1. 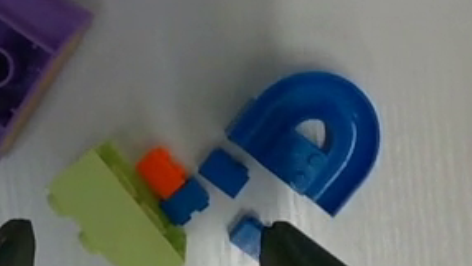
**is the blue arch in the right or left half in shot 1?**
Right.

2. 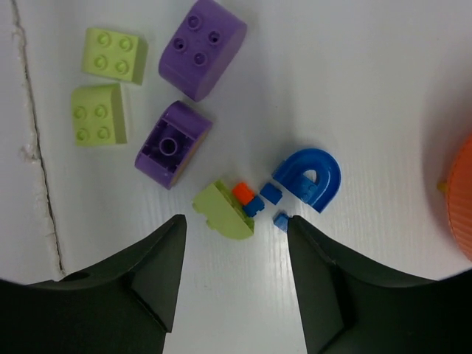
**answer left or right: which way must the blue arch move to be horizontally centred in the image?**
Left.

